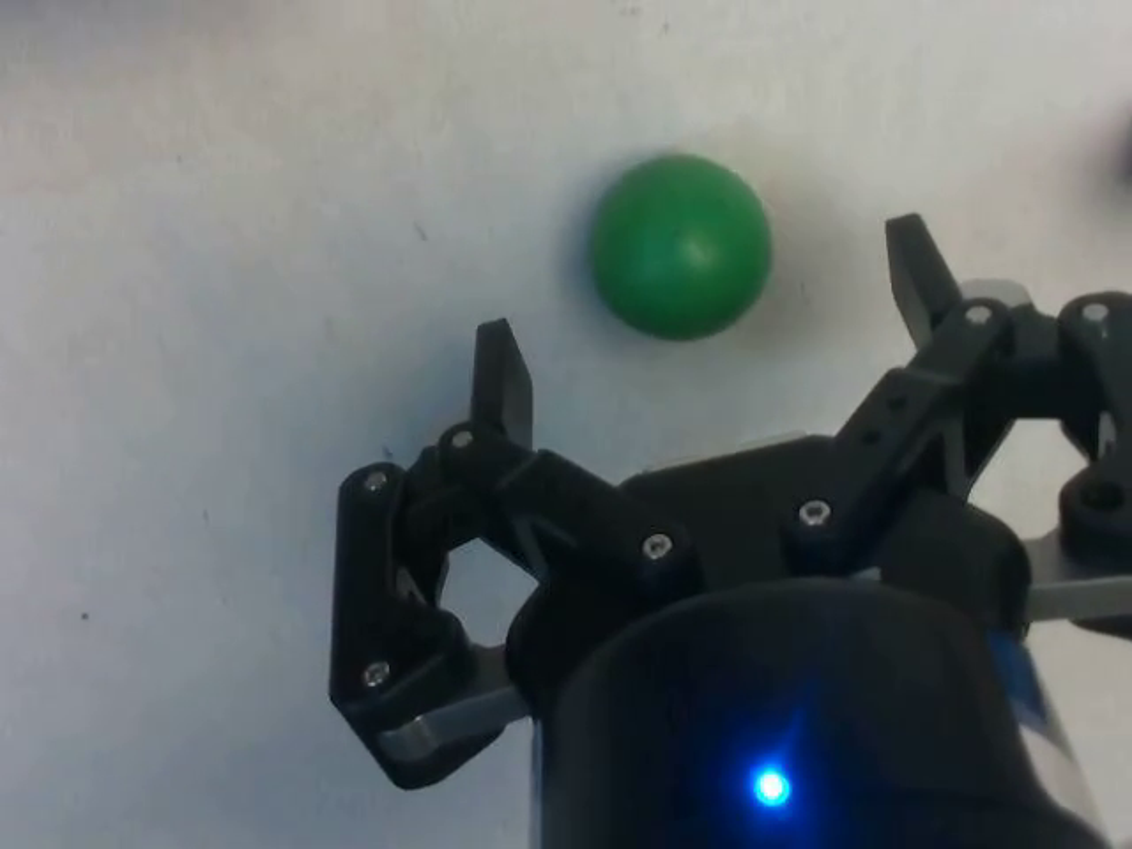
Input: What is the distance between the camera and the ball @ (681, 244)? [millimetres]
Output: 238 mm
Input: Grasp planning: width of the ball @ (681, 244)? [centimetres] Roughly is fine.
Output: 4 cm
